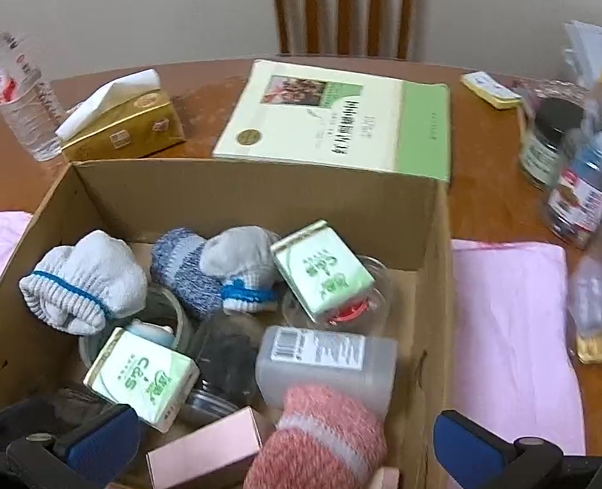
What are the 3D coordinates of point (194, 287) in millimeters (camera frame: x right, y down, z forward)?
(-80, 31, 338)

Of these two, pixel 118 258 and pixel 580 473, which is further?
pixel 118 258

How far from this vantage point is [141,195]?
35.1cm

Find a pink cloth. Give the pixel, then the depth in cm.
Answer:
(512, 315), 35.2 cm

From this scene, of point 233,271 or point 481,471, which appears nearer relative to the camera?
point 481,471

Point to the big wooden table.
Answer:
(204, 85)

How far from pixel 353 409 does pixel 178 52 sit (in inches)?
40.98

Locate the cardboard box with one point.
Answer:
(433, 277)

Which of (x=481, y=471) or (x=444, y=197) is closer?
(x=481, y=471)

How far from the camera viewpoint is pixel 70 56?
983 millimetres

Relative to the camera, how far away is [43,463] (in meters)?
0.070

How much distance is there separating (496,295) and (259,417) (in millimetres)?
228

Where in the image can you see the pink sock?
[315,453]

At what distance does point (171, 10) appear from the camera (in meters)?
0.963

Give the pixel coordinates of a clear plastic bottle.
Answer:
(326, 360)

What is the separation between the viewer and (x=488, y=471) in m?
0.088

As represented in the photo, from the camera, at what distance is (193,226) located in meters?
0.364

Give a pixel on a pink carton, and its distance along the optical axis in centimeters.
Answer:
[204, 453], 24.5 centimeters

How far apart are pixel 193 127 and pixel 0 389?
0.363 meters

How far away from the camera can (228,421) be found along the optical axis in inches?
10.00

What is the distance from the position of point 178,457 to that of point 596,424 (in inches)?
12.10

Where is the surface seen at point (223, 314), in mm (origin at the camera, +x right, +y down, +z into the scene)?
(-55, 49, 320)

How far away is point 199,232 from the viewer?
1.199 ft
